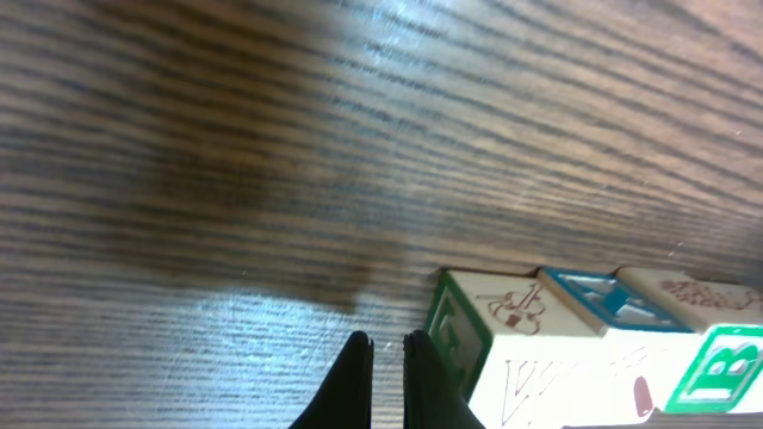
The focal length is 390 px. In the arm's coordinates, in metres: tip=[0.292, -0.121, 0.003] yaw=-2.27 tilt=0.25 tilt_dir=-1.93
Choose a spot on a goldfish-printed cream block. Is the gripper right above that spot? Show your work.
Goldfish-printed cream block: pixel (528, 359)
Spot straight below the gripper: (367, 317)
Error right in the image ≈ 0.031 m
Error up in the image ≈ 0.004 m
Image right, in the arm's axes = (cos(yaw), sin(yaw)) = (cos(-2.27), sin(-2.27)) = (-0.644, -0.765)
Image up, in the arm's axes = (-sin(yaw), cos(yaw)) = (0.765, -0.644)
Move = error right · image right + error up · image up = 0.031 · (-0.644, -0.765) + 0.004 · (0.765, -0.644) = (-0.017, -0.026) m
New position = tip + move = (0.292, -0.121) + (-0.017, -0.026) = (0.275, -0.147) m
Length of the move = √((-0.017)² + (-0.026)²) = 0.031 m
Lined up (within 0.02 m)? 0.031 ≥ 0.02, so no
